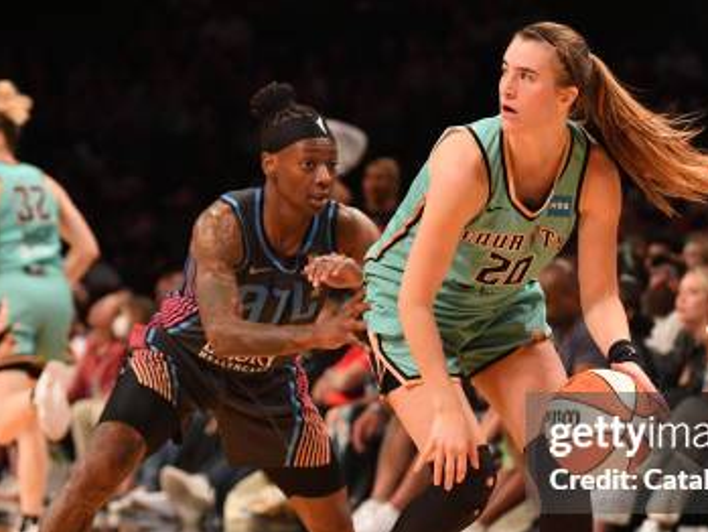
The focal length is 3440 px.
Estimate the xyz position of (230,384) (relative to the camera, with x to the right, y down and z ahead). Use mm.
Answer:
(-345, 331, 9616)

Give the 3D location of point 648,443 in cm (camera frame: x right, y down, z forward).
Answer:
(114, 69, 1336)

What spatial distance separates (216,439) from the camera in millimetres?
18736

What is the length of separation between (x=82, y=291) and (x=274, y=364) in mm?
11126

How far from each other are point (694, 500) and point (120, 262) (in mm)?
14469

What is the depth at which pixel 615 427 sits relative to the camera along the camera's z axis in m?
9.08

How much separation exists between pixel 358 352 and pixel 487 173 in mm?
9212

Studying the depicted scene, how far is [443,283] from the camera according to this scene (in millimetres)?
8783

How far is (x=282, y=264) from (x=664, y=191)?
4.23 feet

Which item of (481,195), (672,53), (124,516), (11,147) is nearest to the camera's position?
(481,195)

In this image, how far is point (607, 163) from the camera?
8620mm

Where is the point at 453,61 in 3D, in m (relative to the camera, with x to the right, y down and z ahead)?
(0.82, -1.68, 28.41)

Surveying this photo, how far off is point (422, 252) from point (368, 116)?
20.1 meters

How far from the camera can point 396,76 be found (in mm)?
28921

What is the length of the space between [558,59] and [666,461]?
5929 mm

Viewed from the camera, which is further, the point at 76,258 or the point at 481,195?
the point at 76,258

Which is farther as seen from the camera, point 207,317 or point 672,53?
point 672,53

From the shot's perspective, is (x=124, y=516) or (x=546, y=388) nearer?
(x=546, y=388)

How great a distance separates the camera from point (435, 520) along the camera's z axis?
8528mm

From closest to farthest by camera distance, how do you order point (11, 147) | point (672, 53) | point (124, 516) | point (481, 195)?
point (481, 195)
point (11, 147)
point (124, 516)
point (672, 53)

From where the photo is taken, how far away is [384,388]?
28.7ft

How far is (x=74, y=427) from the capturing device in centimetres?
1998

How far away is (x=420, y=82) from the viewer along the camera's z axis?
1111 inches
